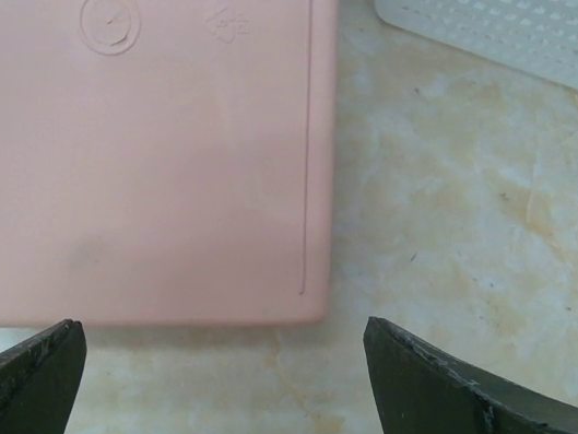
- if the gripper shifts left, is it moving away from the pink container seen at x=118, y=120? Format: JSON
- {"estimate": false}
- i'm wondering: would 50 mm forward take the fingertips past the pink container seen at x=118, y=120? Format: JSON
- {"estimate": false}
